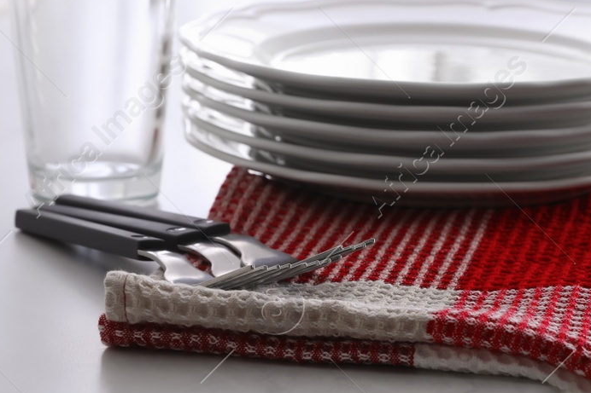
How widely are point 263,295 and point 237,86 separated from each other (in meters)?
0.18

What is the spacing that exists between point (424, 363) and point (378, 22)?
36 cm

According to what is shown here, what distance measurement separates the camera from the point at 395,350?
0.50 metres

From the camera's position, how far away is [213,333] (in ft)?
1.69

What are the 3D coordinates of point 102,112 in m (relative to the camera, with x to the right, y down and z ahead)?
(-0.09, -0.04, 0.66)

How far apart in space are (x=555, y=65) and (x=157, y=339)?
0.33 meters

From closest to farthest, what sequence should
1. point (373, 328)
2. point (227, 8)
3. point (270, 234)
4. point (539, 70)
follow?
point (373, 328), point (270, 234), point (539, 70), point (227, 8)

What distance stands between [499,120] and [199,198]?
172mm

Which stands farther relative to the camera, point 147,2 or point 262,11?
point 262,11

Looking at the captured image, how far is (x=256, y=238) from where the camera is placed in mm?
626

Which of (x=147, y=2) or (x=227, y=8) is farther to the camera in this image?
(x=227, y=8)

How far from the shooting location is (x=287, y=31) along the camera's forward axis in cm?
78

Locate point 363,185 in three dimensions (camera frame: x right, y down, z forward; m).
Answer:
(0.03, -0.01, 0.64)

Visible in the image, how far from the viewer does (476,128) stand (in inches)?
24.5

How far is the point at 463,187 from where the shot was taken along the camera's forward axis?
63 centimetres

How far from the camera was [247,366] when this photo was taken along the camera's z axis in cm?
51

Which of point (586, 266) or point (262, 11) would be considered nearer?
point (586, 266)

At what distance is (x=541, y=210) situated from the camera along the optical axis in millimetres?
641

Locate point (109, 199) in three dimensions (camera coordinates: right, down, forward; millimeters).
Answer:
(-88, 1, 671)

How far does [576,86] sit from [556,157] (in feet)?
0.11

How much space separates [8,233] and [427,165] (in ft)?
0.66

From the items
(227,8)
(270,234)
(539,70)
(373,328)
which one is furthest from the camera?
(227,8)

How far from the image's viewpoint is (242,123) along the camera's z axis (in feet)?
2.24
